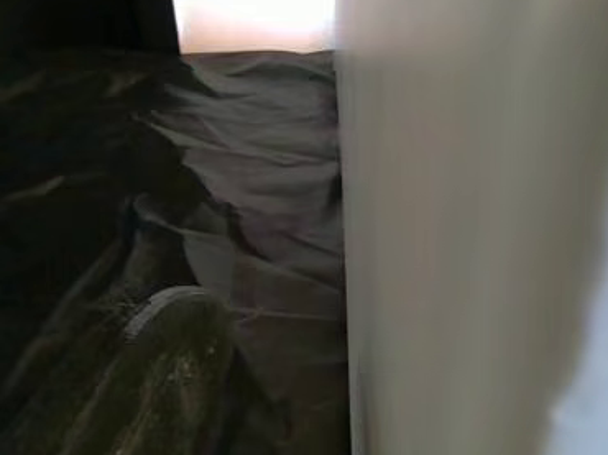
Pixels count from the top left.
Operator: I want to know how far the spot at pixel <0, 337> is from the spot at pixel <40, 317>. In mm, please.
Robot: It's about 15 millimetres.
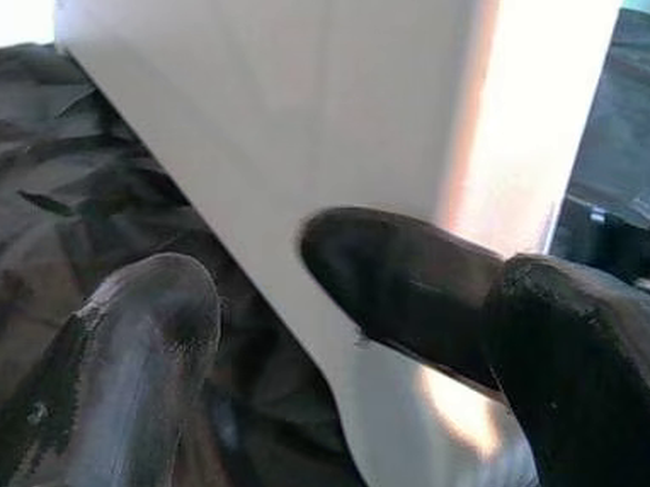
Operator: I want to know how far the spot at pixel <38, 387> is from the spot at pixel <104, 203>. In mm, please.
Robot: It's about 305 millimetres.
